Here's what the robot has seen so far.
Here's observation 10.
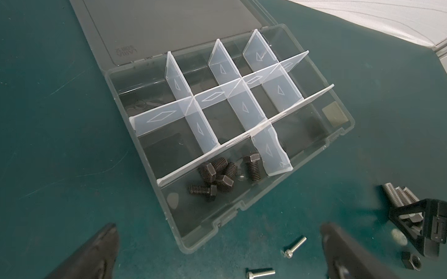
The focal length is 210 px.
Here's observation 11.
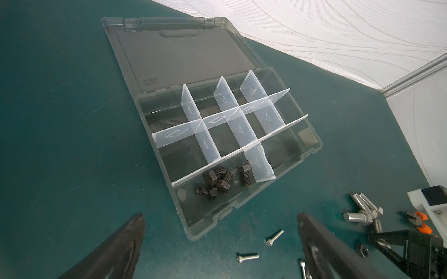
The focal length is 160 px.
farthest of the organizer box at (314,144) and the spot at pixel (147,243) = The organizer box at (314,144)
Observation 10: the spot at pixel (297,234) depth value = 11.0 inches
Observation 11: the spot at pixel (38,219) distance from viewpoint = 7.0 inches
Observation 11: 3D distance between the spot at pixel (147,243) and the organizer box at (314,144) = 12.9 inches
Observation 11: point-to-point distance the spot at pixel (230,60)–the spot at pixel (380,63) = 21.4 inches
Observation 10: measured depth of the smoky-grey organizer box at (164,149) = 10.1 inches
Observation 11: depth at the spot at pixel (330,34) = 17.8 inches
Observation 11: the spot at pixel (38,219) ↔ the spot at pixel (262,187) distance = 10.9 inches
